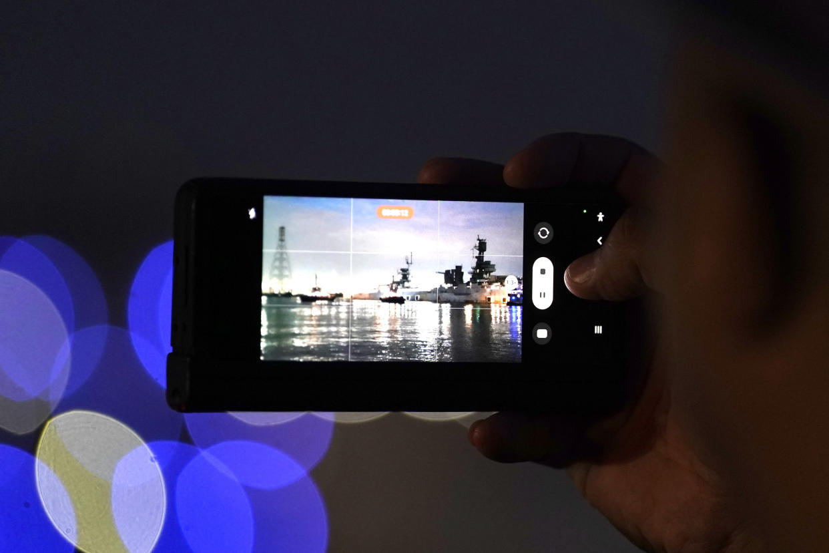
Operator: Need the black smartphone at (389,298)'s length. Use m.
Robot: 0.162
Operator: Before I do anything, I need to know how wide the black smartphone at (389,298) is. Use m.
Robot: 0.080
